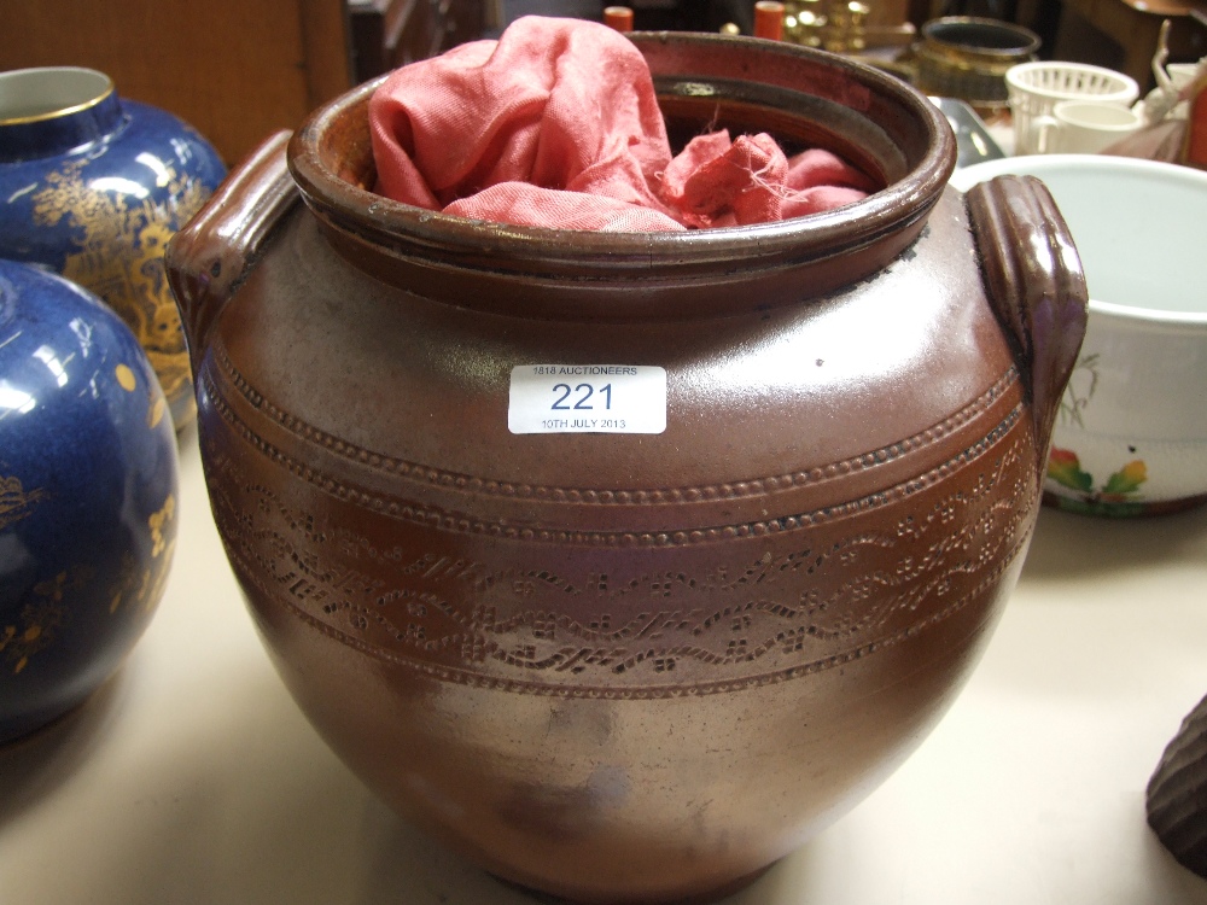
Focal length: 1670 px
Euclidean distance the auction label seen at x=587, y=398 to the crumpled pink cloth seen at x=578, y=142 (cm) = 19.0
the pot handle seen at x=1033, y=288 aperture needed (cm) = 3.6
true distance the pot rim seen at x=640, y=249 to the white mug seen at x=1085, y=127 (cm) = 81.1
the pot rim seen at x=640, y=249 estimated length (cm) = 22.7
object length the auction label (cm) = 5.3
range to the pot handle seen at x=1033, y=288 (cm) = 62.7
